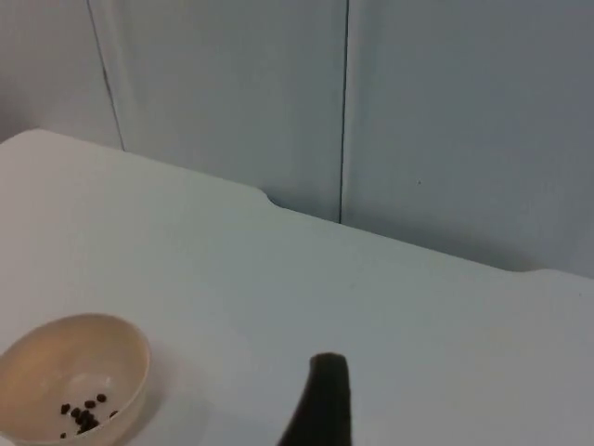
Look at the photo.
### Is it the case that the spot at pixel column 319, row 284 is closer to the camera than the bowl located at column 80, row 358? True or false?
false

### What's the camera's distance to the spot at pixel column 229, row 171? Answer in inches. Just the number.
34.4

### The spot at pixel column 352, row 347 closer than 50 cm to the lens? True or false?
false

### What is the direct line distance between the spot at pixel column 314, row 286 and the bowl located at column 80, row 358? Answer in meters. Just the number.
0.276

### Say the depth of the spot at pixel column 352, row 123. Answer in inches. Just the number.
28.3

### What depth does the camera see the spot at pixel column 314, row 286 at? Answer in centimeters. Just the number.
69.9

